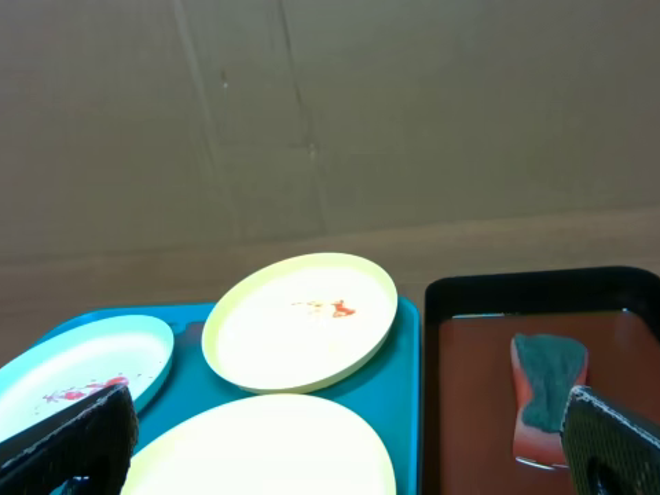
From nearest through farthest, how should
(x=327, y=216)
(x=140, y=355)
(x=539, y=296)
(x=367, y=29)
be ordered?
(x=539, y=296)
(x=140, y=355)
(x=367, y=29)
(x=327, y=216)

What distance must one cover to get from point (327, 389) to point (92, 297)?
0.414 meters

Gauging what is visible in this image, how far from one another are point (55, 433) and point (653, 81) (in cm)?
63.4

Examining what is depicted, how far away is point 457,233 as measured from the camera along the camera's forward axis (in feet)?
1.904

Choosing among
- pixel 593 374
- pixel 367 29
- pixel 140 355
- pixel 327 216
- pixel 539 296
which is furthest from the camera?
pixel 327 216

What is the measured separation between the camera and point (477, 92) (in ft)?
1.773

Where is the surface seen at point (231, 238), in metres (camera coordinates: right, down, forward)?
(-0.152, -0.014, 0.703)

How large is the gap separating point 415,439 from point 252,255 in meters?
0.415

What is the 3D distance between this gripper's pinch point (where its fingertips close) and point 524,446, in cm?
22.8

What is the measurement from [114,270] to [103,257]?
7.6 cm

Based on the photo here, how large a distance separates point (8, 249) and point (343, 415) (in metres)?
0.780

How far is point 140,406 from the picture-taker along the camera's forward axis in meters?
0.379

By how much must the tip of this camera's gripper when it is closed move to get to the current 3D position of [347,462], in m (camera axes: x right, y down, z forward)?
(0.008, 0.102, 0.188)

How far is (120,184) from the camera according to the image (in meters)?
0.705

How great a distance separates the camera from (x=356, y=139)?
1.959ft

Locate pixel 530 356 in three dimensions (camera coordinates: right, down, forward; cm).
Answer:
(14.4, 7.9, 31.6)

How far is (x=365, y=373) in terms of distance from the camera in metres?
0.369

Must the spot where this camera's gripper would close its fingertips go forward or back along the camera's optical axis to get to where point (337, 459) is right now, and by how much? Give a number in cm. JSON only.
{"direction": "forward", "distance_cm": 19.3}

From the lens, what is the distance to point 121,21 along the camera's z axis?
599 millimetres

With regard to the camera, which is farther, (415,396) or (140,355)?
(140,355)

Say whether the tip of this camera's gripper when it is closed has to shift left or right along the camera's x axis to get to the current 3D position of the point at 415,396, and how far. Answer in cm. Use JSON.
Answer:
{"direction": "right", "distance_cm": 5.9}

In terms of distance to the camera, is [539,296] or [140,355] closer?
[539,296]

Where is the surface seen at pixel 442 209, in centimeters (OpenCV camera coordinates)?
(15.5, -5.2, 61.2)

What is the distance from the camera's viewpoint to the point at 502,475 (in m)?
0.265

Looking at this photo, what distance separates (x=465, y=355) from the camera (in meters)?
0.365

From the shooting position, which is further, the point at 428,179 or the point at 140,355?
the point at 428,179

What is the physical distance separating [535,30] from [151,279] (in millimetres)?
583
